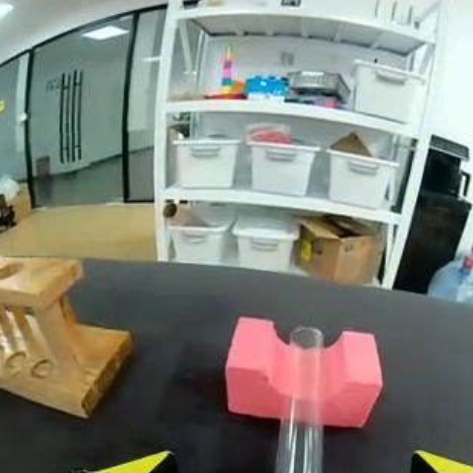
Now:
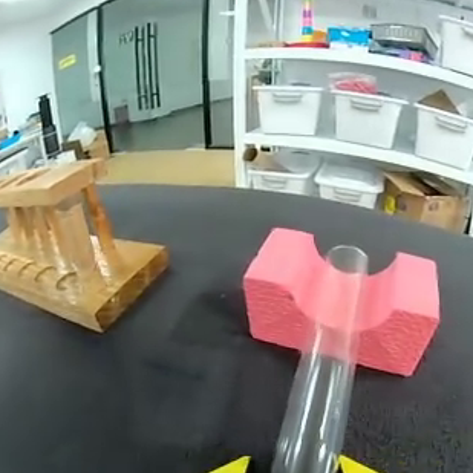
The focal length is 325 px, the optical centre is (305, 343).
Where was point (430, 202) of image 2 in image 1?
[346, 244]
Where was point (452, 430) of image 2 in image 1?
[403, 462]
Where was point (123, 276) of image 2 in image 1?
[97, 363]
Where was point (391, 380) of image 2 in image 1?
[347, 432]
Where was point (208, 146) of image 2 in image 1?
[127, 199]
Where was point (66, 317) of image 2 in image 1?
[46, 404]
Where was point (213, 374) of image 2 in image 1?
[202, 448]
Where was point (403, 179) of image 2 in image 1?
[317, 224]
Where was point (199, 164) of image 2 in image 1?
[120, 219]
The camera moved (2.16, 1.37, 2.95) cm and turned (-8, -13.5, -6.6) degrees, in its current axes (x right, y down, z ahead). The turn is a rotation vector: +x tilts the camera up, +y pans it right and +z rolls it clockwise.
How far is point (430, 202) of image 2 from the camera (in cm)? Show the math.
In image 1: (346, 244)
Lens distortion: too large to triangulate
Depth ≈ 120.4 cm
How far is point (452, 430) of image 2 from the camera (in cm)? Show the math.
In image 1: (403, 462)
Lens distortion: too large to triangulate
Depth ≈ 12.9 cm
